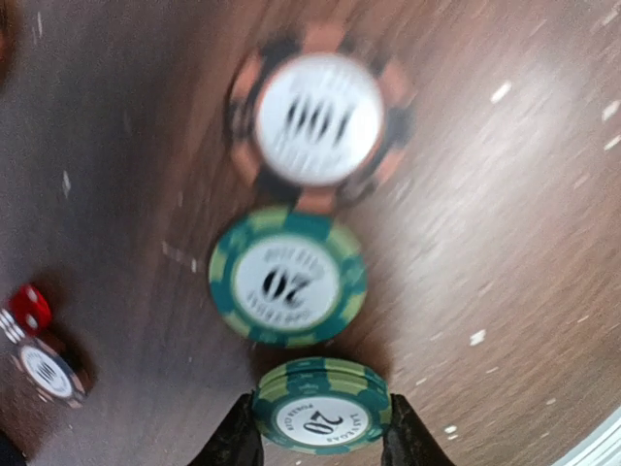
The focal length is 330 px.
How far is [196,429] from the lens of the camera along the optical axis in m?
0.112

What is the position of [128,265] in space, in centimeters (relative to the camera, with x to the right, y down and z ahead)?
(-5.5, 0.7, 8.3)

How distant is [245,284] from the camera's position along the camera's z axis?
0.083 metres

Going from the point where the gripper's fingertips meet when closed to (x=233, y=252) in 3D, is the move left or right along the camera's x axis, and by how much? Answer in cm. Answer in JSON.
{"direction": "left", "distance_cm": 2.2}

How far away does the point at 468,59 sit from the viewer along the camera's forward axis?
6.4 centimetres

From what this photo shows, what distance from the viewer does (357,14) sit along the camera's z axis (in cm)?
6.1

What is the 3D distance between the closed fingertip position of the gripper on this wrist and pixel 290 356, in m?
0.021

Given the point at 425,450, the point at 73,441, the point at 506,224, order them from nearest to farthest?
1. the point at 425,450
2. the point at 506,224
3. the point at 73,441

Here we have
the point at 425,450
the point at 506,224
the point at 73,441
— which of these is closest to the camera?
the point at 425,450

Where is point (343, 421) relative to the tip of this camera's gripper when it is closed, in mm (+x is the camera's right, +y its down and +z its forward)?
(6, -3, -12)

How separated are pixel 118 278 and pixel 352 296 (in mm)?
69

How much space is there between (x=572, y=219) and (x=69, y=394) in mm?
197

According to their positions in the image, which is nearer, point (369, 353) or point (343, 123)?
point (343, 123)

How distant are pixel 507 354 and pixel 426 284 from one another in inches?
1.95

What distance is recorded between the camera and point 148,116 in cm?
6.8

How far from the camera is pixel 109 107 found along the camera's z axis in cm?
6.7

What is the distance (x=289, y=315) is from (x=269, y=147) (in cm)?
4.4

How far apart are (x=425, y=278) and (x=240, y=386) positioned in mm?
70

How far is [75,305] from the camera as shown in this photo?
0.292 feet

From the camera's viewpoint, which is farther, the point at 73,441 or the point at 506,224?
the point at 73,441

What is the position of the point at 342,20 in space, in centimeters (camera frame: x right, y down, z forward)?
(0.5, -4.9, 6.1)

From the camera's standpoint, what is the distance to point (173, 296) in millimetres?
87

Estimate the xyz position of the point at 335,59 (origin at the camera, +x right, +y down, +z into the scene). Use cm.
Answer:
(0.4, -4.0, 6.4)

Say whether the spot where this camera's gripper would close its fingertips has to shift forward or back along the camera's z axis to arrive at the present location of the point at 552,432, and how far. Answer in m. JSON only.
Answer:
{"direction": "forward", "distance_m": 0.034}

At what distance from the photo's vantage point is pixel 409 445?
64 millimetres

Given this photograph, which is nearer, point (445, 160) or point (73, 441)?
point (445, 160)

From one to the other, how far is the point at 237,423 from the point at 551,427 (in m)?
0.163
